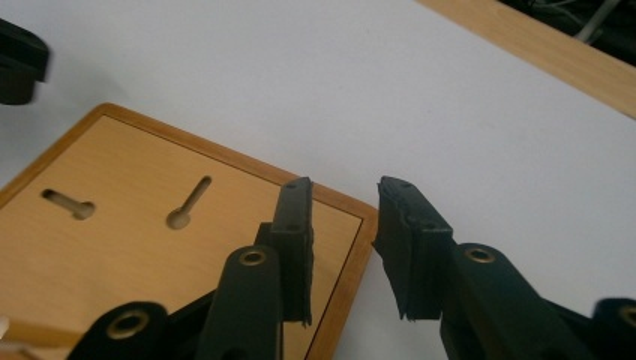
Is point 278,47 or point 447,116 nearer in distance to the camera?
point 447,116

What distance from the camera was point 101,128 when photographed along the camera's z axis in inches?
6.98

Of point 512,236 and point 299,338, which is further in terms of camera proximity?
point 512,236

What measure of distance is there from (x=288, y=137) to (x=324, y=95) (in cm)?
4.3

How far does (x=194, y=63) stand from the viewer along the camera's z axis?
0.773 ft

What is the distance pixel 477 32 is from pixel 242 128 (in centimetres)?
23.4

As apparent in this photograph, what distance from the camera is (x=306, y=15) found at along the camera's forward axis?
0.269 metres

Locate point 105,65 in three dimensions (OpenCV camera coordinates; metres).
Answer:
(-0.152, -0.082, 0.232)

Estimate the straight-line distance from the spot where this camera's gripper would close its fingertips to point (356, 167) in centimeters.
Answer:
8.3

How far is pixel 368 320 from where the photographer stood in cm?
15.0

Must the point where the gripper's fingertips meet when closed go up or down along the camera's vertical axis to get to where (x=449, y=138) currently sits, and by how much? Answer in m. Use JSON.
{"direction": "up", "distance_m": 0.032}

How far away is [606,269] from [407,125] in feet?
0.423

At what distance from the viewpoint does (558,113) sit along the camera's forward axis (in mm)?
219

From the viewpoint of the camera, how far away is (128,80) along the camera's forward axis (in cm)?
22.5

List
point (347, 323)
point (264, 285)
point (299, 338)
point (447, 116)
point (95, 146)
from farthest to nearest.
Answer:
point (447, 116) > point (95, 146) > point (347, 323) > point (299, 338) > point (264, 285)

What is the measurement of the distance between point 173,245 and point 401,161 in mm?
132

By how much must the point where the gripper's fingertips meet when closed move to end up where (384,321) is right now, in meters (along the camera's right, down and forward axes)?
(0.022, 0.059, 0.037)

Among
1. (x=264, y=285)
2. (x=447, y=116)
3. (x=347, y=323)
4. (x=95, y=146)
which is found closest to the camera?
(x=264, y=285)

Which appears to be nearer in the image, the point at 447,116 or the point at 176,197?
the point at 176,197

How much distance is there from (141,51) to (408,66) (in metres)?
0.198

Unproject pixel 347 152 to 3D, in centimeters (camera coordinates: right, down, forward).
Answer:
(1.8, -1.7, 19.8)

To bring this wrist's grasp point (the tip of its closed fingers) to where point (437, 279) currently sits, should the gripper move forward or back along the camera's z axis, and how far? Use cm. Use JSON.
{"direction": "back", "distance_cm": 3.8}

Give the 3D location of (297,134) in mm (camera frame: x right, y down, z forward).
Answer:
(-12, -28, 204)

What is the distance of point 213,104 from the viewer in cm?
21.6

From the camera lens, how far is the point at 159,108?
0.697 feet

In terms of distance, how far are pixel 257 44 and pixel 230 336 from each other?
0.238 metres

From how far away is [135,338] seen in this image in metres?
0.054
